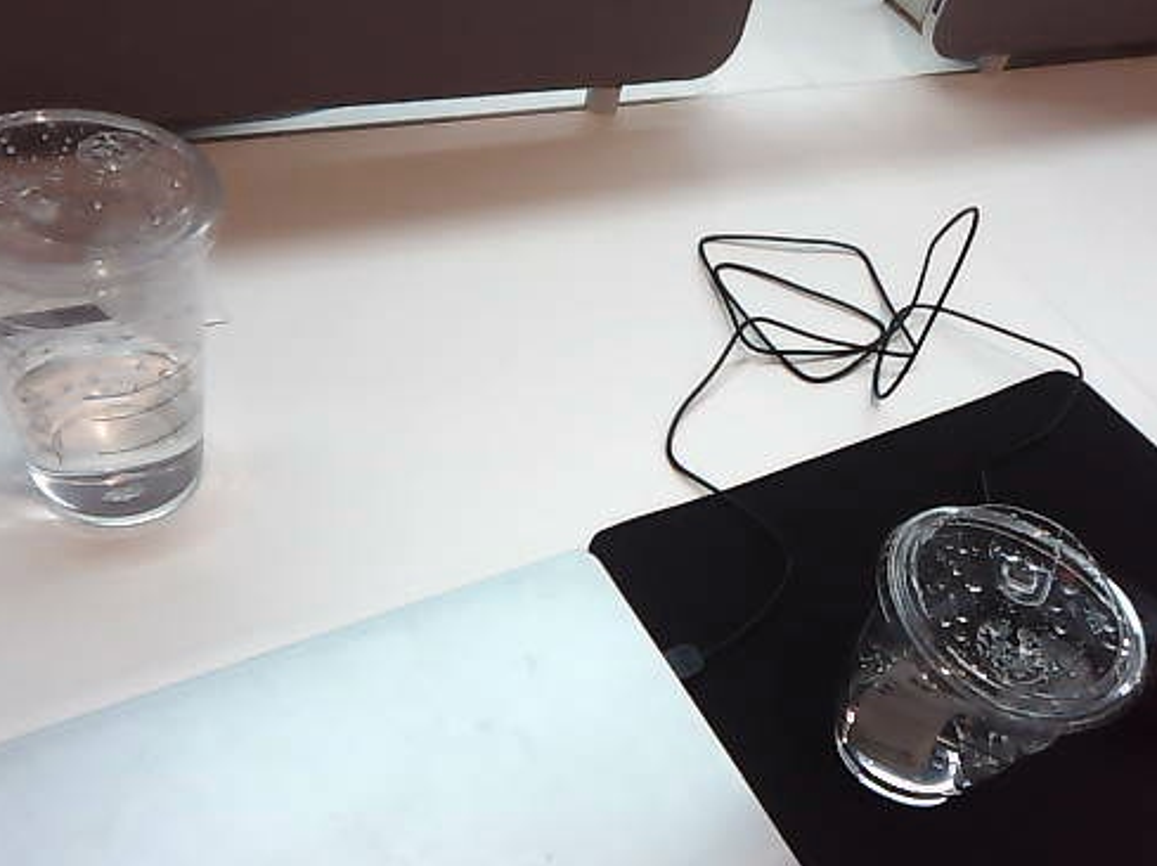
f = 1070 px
(1) Report the depth value at the cup @ (985, 656). (Unit: millimetres) Just the number.
Solution: 370
(2) The cup @ (985, 656) — how wide is it in reality? (Unit: millimetres) Just the number.
Solution: 111
(3) how far away is the laptop lid @ (181, 824) from the camera in this shot
(Unit: millimetres) Just the number.
Solution: 358
